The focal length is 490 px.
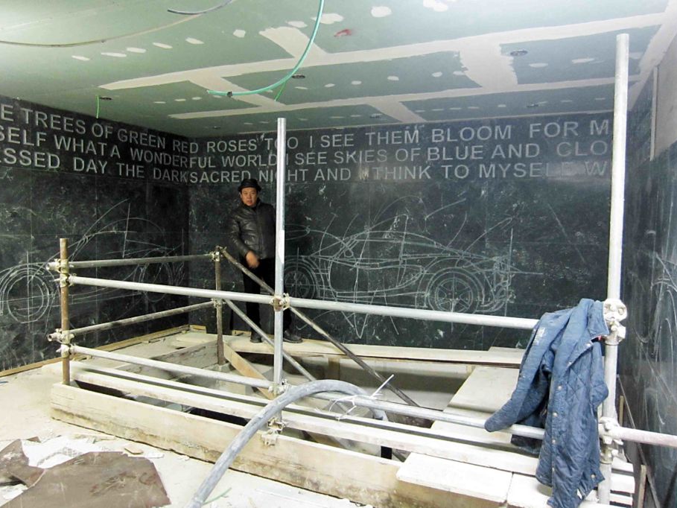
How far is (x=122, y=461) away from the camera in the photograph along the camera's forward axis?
238 centimetres

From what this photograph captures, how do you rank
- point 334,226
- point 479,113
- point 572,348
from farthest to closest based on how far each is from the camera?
point 334,226 > point 479,113 > point 572,348

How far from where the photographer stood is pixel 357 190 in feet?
16.4

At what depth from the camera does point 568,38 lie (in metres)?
2.49

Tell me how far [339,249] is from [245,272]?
1.34 meters

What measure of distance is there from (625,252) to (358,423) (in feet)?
9.06

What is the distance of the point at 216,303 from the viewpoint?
3.81 meters

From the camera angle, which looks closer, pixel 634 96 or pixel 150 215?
pixel 634 96

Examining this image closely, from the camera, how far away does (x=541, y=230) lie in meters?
4.36

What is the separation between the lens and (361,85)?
3.41 m

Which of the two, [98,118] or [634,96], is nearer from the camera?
[634,96]

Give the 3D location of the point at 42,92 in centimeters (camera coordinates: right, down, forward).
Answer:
(-230, -125, 371)

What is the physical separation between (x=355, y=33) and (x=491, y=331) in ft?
10.00

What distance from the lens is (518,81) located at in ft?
10.7

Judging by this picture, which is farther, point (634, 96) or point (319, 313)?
point (319, 313)

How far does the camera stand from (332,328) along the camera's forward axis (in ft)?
16.8

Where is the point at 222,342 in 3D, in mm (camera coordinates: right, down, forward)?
(-983, 746, 4080)

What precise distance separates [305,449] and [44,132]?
364 centimetres

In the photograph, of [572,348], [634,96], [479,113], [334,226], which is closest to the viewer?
[572,348]

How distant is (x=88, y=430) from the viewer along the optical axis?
2.77m

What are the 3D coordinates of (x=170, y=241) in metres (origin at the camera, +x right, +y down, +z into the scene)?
(-1.91, -0.14, 5.47)

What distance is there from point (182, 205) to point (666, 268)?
4815 millimetres

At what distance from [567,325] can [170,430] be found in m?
2.01
